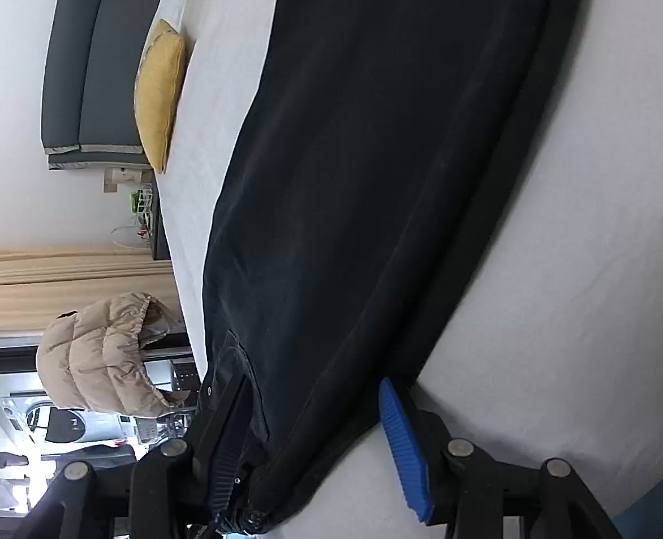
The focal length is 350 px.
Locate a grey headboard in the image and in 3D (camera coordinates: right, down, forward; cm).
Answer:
[97,51], at (-123.4, -121.9, 130.0)

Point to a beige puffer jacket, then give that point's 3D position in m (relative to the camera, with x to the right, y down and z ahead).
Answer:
[103,358], at (-0.916, 0.345, 1.158)

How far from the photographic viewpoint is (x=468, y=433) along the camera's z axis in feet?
0.374

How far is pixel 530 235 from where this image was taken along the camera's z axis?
9.7 centimetres

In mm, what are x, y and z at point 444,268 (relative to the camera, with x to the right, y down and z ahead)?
(41, -1, 123)

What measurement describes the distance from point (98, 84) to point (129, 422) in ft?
7.121

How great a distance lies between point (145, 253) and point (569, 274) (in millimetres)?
2281

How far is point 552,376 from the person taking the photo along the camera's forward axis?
3.49 inches

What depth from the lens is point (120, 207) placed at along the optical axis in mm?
1972

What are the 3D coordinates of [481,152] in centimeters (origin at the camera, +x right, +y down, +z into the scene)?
(5.0, -4.0, 10.5)

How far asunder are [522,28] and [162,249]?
2136 mm

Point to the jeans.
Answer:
[384, 153]

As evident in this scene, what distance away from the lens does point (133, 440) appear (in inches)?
80.46

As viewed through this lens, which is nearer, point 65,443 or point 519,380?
point 519,380

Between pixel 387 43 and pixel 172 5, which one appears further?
pixel 172 5

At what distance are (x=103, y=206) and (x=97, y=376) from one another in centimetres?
127.9

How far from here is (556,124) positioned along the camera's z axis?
85 millimetres

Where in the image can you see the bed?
[594,267]

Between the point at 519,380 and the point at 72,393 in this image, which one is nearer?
the point at 519,380

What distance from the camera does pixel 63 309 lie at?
1380 mm

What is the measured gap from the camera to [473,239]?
4.50 inches
